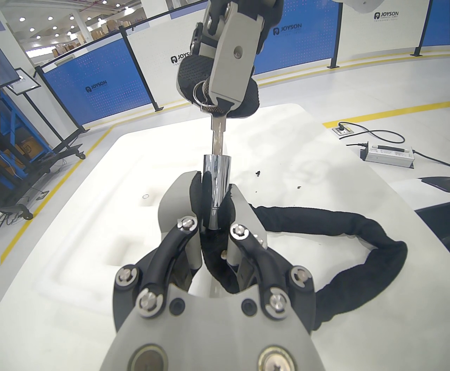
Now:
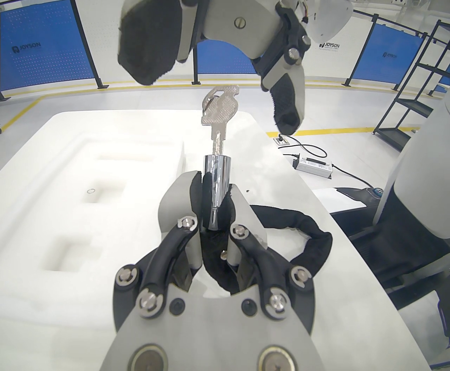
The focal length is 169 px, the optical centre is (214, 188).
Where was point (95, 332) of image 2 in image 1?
hidden
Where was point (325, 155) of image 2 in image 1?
[402, 140]
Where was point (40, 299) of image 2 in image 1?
[102, 290]
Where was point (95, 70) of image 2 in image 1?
[151, 96]
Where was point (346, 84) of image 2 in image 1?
[416, 54]
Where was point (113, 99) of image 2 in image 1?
[167, 118]
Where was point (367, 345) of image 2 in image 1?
out of view
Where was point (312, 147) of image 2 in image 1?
[383, 132]
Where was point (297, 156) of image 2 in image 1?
[365, 145]
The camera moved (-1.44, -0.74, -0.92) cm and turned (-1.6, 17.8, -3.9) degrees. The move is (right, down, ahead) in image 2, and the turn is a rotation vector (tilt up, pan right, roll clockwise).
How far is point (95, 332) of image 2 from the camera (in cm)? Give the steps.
In image 1: hidden, so can't triangulate
Depth by eye ≈ 15.1 cm
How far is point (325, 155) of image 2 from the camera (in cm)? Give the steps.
In image 1: (402, 140)
Lens distortion: too large to triangulate
Depth by eye ≈ 142.7 cm
